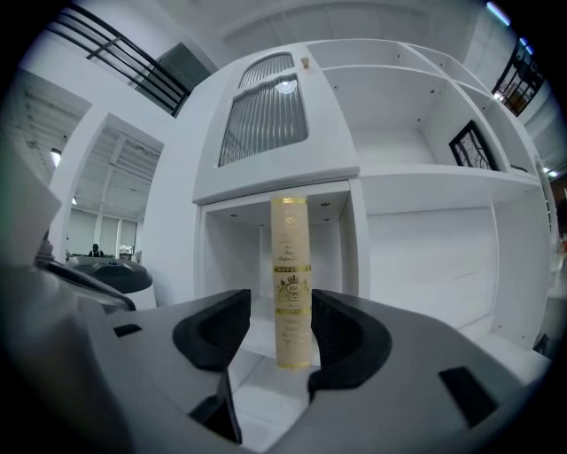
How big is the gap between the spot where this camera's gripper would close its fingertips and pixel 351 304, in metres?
0.069

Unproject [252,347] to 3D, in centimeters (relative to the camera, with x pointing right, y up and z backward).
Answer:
(-4.8, -18.9, -16.2)

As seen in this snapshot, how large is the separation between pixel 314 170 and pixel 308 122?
90 mm

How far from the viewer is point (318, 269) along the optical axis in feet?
1.204

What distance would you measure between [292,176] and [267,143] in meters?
0.087

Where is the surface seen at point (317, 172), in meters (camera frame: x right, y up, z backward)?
(0.043, 0.068, -0.162)

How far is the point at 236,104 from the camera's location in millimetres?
266

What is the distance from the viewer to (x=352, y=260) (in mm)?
183

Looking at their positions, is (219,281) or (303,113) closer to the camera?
(303,113)

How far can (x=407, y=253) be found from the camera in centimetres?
30.2

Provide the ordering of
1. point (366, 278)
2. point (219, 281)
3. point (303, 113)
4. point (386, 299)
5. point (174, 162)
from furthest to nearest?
point (174, 162) → point (386, 299) → point (219, 281) → point (303, 113) → point (366, 278)

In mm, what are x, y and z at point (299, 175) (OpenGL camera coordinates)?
(20, 66, -169)

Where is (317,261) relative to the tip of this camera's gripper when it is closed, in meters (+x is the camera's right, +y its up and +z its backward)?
(0.104, -0.050, -0.265)

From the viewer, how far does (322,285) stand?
1.163ft

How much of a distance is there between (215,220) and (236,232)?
2.96 inches

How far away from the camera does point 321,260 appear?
36.8 cm

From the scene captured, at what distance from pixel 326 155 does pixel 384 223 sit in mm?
315

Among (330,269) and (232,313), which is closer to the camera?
(232,313)

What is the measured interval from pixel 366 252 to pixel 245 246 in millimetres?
296

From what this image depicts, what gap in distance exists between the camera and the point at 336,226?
36.9cm

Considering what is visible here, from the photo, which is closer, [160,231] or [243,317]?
[243,317]

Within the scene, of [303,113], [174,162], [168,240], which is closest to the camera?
[303,113]

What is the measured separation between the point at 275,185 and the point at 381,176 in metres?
0.147

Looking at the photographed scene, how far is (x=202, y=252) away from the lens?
22.7 centimetres

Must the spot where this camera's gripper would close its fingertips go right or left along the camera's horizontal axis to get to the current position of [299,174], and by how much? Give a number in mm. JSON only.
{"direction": "right", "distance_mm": 27}

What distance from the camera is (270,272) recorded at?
1.340 ft

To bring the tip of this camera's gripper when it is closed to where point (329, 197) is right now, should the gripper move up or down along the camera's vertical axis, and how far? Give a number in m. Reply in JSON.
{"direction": "up", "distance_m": 0.094}
